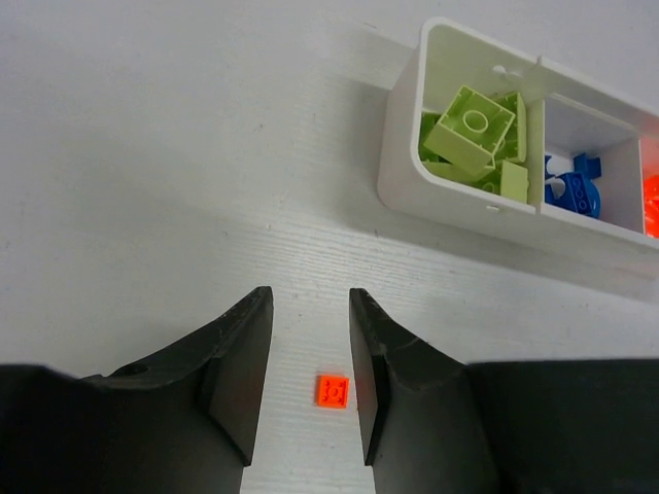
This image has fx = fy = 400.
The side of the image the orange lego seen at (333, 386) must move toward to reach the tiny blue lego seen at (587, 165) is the right.
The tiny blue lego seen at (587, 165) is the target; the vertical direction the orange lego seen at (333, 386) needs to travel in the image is up.
